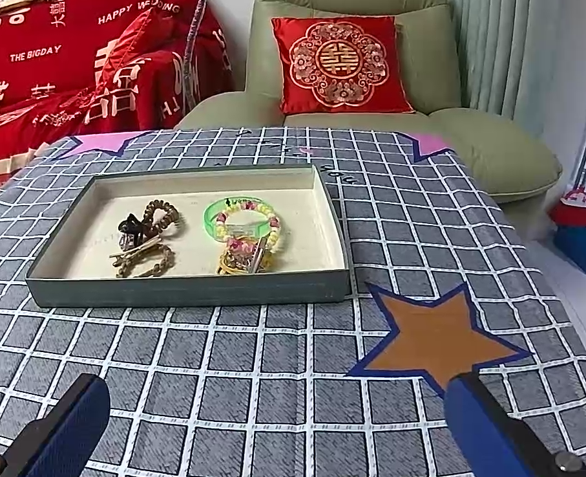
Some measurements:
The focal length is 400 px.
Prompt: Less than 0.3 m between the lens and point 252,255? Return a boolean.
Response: false

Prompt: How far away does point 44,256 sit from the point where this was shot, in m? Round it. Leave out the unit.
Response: 0.34

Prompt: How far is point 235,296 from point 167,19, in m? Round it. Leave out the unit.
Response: 1.39

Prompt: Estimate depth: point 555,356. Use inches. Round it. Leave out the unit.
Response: 11

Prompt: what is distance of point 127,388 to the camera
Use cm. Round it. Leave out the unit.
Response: 26

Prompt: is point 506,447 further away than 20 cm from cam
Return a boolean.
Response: false

